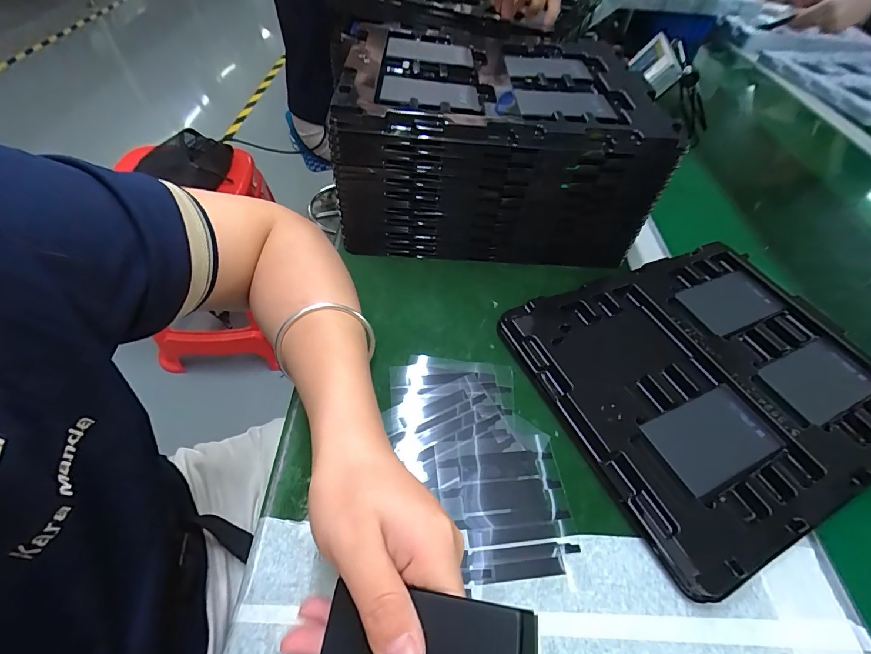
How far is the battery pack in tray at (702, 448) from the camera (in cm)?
27.6
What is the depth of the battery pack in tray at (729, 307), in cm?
37.3
